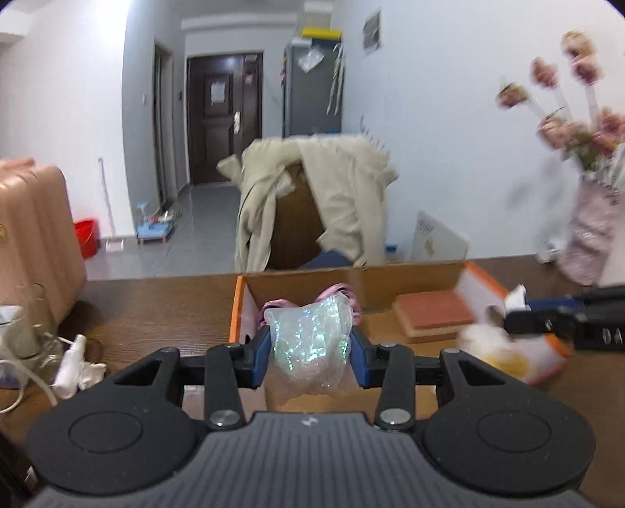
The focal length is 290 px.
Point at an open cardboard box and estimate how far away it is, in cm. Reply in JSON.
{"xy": [236, 309], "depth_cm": 27.8}
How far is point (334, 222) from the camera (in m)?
0.951
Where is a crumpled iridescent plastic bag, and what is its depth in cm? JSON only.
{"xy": [311, 332], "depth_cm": 13.3}
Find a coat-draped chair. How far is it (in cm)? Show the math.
Location: (313, 207)
Endpoints: (241, 205), (386, 199)
Apparent span = sqrt((386 - 241)^2 + (205 - 199)^2) = 145 px
Actual span ≈ 48.4 cm
Depth = focal length * actual span / apparent span = 290 * 48.4 / 145 = 96.8 cm
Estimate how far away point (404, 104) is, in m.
1.413
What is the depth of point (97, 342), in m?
0.299
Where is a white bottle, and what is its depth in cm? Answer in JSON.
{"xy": [72, 360], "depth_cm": 23.5}
